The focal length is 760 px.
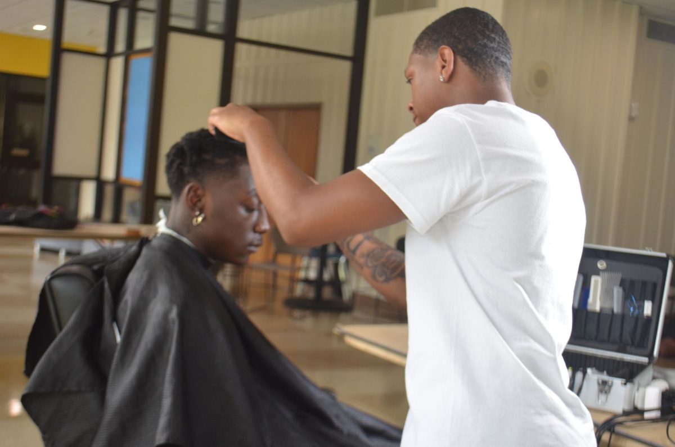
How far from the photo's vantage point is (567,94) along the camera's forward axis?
703 centimetres

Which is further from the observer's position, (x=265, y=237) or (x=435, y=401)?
(x=265, y=237)

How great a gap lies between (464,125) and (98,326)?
0.86 metres

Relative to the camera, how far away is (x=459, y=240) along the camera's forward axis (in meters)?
1.01

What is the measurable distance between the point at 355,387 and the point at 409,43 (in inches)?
154

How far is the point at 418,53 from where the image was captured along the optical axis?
1134 millimetres

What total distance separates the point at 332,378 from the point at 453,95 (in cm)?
368

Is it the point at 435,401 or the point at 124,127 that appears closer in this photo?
the point at 435,401

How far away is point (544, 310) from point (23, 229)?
4.35 m

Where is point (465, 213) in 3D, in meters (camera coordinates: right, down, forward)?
(0.17, -0.01, 1.01)

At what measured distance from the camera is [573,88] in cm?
706

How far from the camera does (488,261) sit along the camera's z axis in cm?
99

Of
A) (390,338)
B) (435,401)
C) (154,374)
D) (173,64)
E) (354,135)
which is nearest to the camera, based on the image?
(435,401)

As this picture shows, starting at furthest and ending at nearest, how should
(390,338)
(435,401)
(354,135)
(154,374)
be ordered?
(354,135) > (390,338) > (154,374) > (435,401)

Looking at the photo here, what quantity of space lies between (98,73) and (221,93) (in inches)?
63.1

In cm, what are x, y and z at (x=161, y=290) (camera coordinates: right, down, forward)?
(-36, 14, 156)

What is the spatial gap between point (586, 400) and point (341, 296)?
18.7ft

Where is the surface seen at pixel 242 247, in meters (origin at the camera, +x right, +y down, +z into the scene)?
(-0.22, 0.06, 1.78)

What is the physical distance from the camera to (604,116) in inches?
287

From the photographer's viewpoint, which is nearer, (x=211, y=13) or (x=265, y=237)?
(x=211, y=13)

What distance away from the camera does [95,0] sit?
6.92m

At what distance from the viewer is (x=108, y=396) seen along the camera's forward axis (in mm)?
1376

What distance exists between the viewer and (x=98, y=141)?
7031 millimetres
